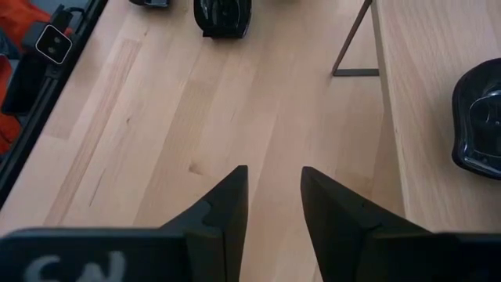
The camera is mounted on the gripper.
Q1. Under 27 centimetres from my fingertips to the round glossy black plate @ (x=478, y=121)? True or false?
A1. true

